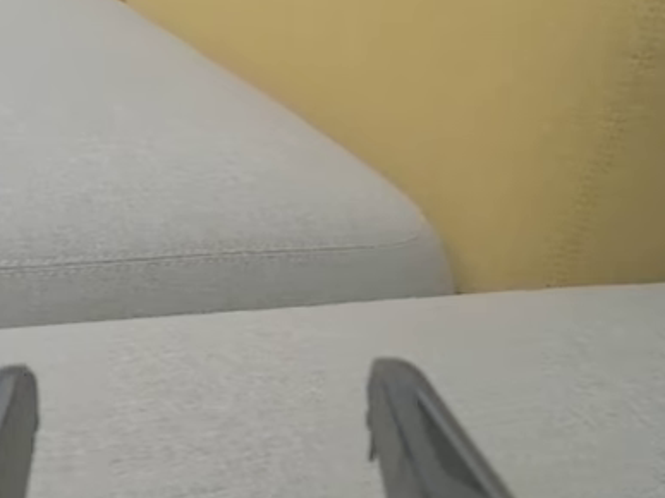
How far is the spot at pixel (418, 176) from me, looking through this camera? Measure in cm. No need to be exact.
It's roughly 76 centimeters from the lens.
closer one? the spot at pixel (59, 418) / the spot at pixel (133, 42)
Should be the spot at pixel (59, 418).
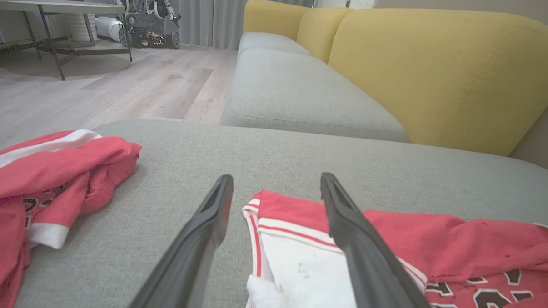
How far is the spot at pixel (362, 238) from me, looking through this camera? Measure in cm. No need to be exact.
It's roughly 7 centimeters from the lens.
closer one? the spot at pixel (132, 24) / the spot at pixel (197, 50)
Should be the spot at pixel (132, 24).
